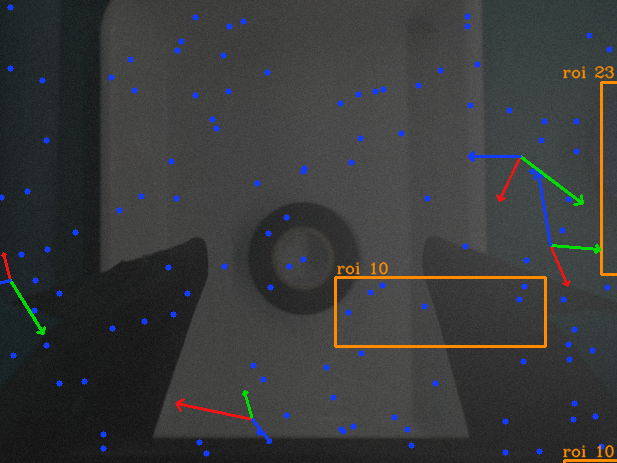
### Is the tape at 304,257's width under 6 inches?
yes

